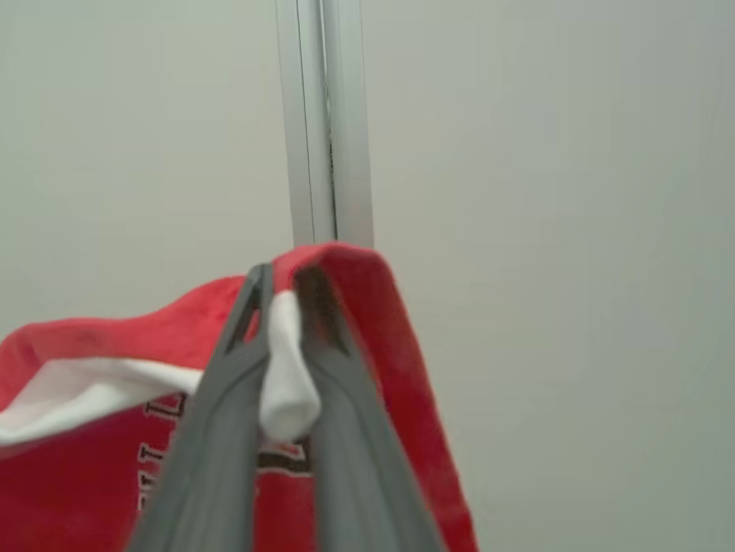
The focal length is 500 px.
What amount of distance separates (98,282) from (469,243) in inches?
13.71

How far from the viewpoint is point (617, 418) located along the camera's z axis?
16.35 inches

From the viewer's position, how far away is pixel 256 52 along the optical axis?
0.417 m

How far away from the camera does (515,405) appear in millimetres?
423

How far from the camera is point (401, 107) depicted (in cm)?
40.3

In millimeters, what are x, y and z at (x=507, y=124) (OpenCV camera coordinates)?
(106, -116, 395)

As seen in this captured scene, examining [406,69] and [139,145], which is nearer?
[406,69]

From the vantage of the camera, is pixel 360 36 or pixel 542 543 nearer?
pixel 360 36

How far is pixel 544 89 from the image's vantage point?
0.388 metres

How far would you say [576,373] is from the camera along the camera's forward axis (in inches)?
16.30

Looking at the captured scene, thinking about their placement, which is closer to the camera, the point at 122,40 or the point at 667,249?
the point at 667,249

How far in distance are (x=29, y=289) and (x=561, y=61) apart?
20.79 inches

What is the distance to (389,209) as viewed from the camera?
1.362 ft

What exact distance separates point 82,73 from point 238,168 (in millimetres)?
188

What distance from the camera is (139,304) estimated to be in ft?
1.490

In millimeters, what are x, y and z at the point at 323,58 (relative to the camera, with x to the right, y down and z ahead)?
(-37, -185, 412)

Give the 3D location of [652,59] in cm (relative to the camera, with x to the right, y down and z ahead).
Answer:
(20.3, -15.5, 37.6)

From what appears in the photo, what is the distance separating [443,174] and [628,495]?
0.950 ft

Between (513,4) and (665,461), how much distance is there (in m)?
0.367

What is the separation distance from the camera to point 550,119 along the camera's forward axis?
0.390 m

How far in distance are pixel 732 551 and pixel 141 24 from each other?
2.162 ft
